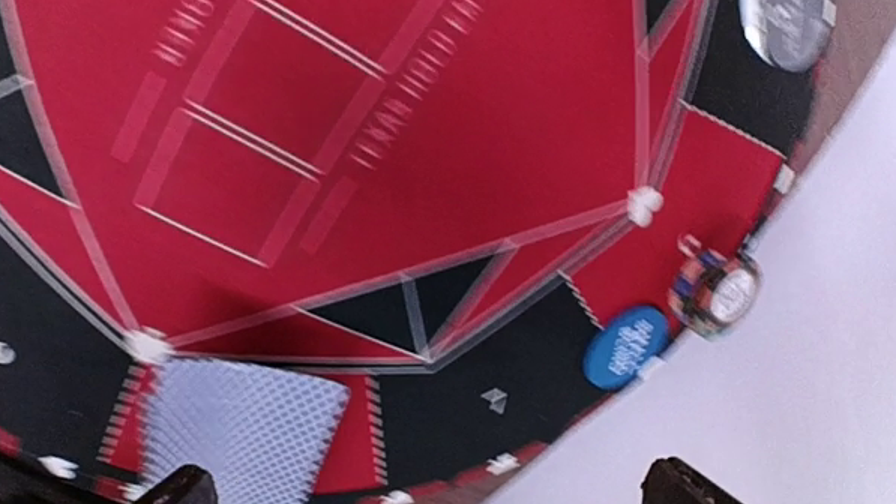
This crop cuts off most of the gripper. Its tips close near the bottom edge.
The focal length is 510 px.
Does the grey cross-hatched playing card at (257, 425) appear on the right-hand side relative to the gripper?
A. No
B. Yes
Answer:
A
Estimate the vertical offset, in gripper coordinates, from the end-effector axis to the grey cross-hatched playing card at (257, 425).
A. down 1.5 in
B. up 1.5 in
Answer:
A
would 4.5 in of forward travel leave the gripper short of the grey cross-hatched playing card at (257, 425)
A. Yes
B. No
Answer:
B
